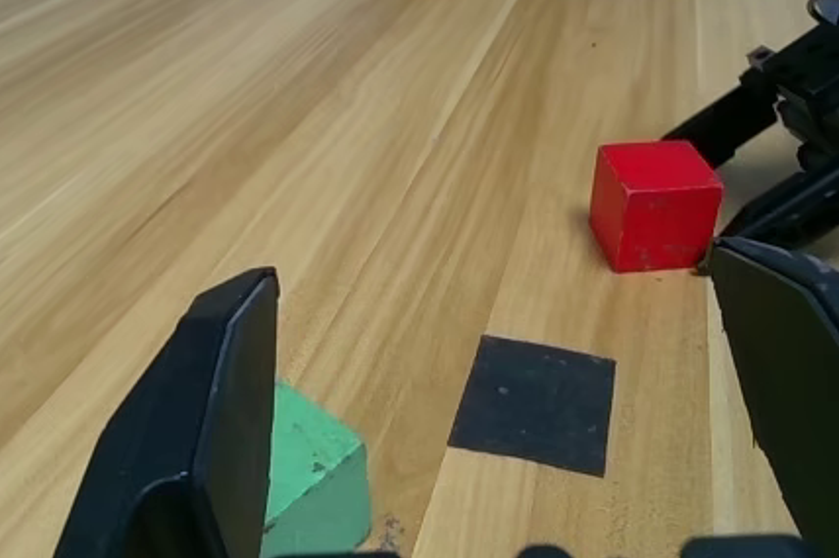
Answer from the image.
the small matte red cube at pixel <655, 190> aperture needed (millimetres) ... 53
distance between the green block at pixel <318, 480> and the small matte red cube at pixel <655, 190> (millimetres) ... 179
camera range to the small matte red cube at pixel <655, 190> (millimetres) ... 297
